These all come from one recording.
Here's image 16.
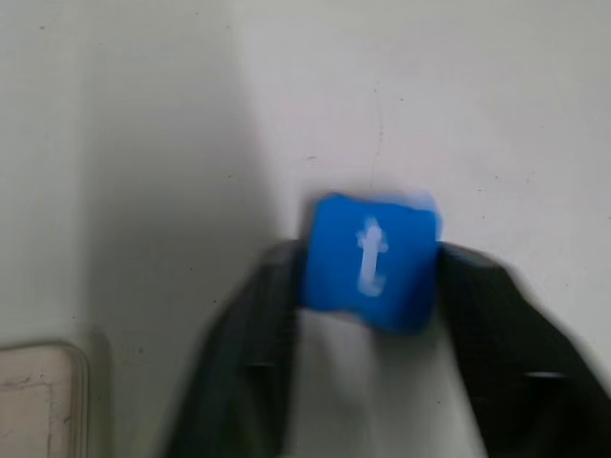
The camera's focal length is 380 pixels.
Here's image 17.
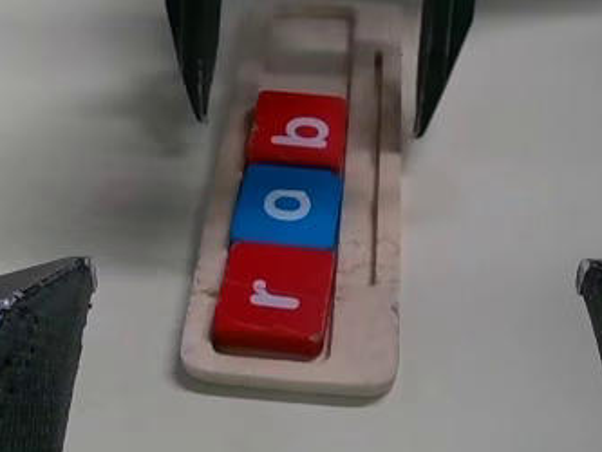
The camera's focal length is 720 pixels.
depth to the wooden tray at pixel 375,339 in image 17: 19.4 cm
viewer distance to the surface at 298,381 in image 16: 9.3 cm
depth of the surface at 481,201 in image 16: 11.1 cm
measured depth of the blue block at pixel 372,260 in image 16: 9.4 cm
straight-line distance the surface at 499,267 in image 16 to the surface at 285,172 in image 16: 6.3 cm
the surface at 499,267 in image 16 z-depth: 8.0 cm
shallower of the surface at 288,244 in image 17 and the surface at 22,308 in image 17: the surface at 22,308 in image 17
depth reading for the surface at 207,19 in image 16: 13.1 cm
